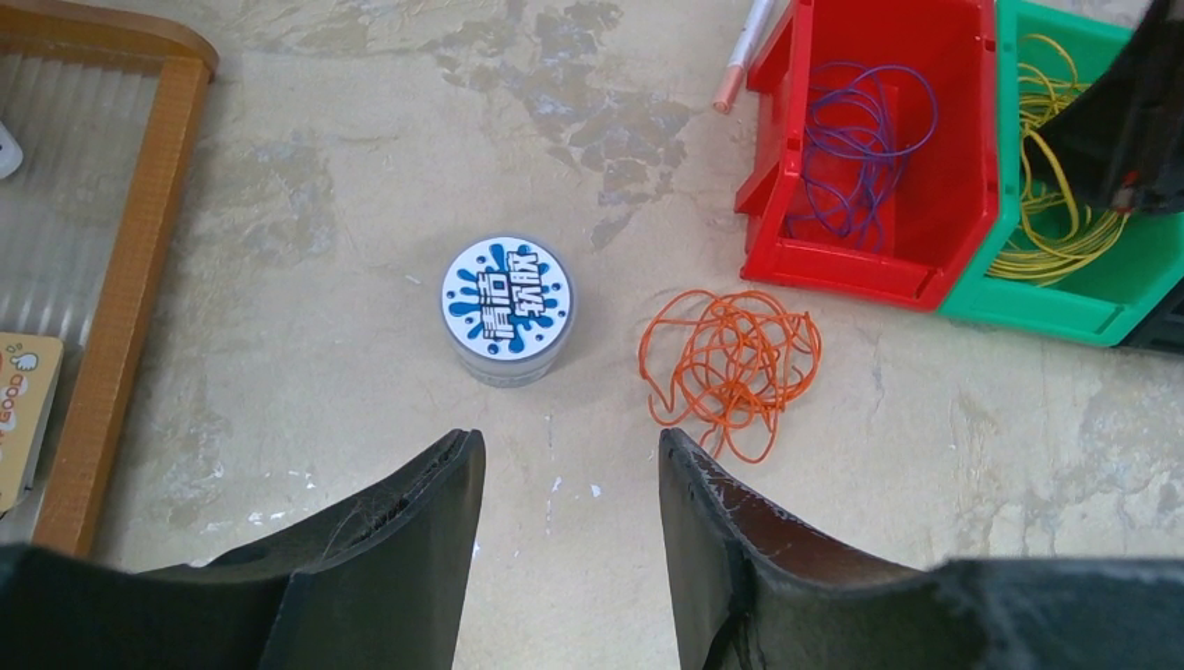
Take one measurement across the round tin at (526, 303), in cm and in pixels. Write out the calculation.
Real size ≈ 6.0 cm
Edges: (450, 331), (573, 287)
Size in the image = √((573 - 450)² + (331 - 287)²) = 131 px
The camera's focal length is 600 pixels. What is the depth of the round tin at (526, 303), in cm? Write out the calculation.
Distance from the camera = focal length · real size / size in the image = 600 · 6.0 / 131 = 27.5 cm
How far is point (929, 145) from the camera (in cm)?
36.7
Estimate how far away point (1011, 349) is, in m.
0.388
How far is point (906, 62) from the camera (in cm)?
37.7
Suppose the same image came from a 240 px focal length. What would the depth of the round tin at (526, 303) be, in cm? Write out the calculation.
Distance from the camera = focal length · real size / size in the image = 240 · 6.0 / 131 = 11.0 cm
